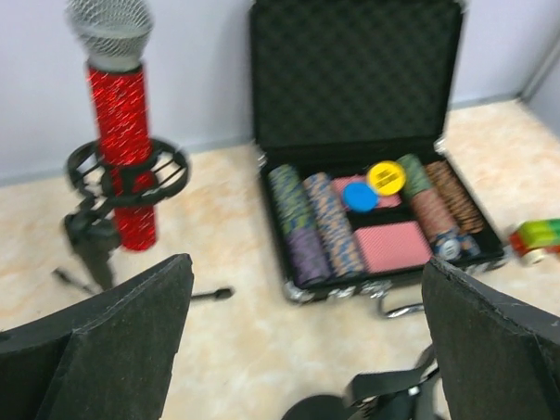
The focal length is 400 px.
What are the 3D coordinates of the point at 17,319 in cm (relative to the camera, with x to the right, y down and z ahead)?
(-27.5, 11.5, 43.2)

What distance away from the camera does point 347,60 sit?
1.764ft

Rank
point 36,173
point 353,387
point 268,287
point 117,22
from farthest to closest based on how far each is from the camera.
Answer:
1. point 36,173
2. point 268,287
3. point 117,22
4. point 353,387

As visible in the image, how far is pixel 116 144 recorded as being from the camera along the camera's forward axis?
0.316 meters

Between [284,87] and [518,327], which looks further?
[284,87]

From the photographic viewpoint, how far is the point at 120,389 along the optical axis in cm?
9.6

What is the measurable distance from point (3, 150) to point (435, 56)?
601mm

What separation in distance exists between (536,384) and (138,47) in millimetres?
287

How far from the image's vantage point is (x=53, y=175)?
56.8 cm

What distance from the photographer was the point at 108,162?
1.069 feet

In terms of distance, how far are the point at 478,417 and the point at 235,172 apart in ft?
1.710

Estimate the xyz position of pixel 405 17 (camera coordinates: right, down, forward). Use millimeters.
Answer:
(168, -257, 526)

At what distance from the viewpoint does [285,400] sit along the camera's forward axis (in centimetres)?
40.2

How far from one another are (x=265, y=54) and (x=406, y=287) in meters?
0.344

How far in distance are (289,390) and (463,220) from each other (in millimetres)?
315

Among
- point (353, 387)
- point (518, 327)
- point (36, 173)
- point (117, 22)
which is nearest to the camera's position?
point (518, 327)

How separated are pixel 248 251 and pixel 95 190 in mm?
228

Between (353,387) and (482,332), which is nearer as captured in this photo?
(482,332)

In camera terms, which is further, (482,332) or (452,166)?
(452,166)

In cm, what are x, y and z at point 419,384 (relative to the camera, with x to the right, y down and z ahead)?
(7.1, 8.9, 19.8)

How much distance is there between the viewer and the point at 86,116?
21.57 inches

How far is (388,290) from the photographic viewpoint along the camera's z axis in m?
0.489

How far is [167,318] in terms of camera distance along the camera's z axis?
0.126m
